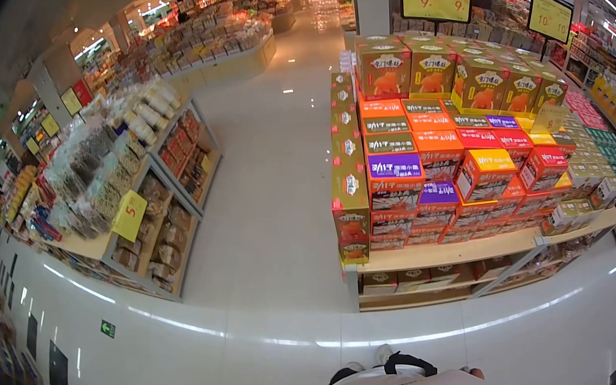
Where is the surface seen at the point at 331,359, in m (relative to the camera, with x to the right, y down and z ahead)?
(0.123, 1.016, 1.247)

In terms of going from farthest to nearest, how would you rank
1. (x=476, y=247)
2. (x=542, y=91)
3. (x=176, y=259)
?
1. (x=176, y=259)
2. (x=476, y=247)
3. (x=542, y=91)

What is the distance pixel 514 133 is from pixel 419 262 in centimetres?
50.2

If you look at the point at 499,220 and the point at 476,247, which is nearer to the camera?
the point at 499,220

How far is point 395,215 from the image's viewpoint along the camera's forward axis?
58.8 centimetres

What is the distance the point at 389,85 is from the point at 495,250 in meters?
0.688

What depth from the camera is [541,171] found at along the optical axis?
43.2 cm

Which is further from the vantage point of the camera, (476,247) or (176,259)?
(176,259)

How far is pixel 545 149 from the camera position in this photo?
1.472ft

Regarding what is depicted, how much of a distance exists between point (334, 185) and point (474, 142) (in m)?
0.368

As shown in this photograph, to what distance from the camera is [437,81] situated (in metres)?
0.590

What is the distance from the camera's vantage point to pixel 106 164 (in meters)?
1.161

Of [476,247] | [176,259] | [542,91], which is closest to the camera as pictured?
[542,91]

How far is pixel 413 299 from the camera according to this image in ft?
3.916

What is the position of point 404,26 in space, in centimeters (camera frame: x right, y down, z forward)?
(146.3, -267.5, 306.8)

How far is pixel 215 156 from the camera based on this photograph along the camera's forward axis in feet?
8.109

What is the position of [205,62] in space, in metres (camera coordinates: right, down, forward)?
(-1.806, -2.228, 3.578)

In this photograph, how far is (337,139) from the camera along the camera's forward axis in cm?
67.7

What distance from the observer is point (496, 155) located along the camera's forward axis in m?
0.460

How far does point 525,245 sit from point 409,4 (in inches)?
40.19

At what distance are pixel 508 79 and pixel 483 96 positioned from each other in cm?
9.8

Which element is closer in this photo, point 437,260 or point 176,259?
point 437,260

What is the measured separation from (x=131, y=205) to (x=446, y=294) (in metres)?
2.014
